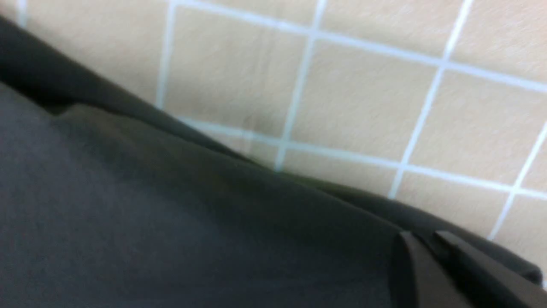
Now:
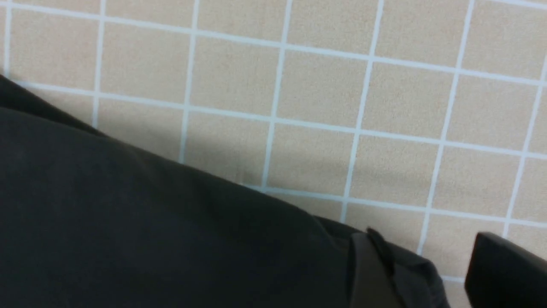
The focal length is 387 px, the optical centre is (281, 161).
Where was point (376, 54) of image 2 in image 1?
out of view
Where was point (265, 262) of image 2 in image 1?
[280, 249]
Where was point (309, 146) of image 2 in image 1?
[362, 83]
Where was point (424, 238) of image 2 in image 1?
[500, 226]
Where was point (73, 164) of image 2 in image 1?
out of view
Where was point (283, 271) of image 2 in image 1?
[305, 263]
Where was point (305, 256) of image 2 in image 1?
[338, 245]
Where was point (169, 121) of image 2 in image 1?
[141, 24]
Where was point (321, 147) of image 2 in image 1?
[380, 87]
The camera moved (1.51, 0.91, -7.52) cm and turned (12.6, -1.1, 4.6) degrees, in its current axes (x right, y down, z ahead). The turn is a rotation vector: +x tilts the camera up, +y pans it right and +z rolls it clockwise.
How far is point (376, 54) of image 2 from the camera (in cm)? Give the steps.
Match in image 1: out of view, so can't triangulate
Depth by eye ≈ 21.0 cm
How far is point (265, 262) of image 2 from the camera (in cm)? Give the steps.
Match in image 1: (280, 249)
Lens distortion: small
Corrected for the turn = (280, 249) rotated by (-12.6, 1.1, -4.6) degrees = (299, 344)
Shift in y = 344 - 262 = 82 px
Pixels from centre = 344 - 161 = 183 px
Depth = (focal length · move down - pixels from centre · move ahead) / shift = (387 · 0.91 - 183 · (-7.52)) / 82 = (352.17 - (-1376.16)) / 82 = 1728.33 / 82 = 21.1 cm
